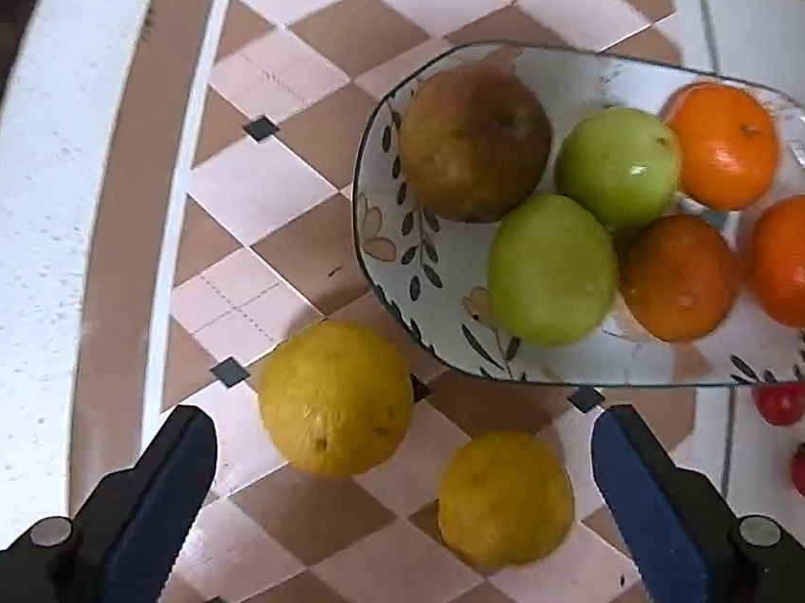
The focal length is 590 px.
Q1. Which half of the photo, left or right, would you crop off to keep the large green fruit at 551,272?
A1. left

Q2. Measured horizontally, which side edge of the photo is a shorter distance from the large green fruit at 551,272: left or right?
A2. right

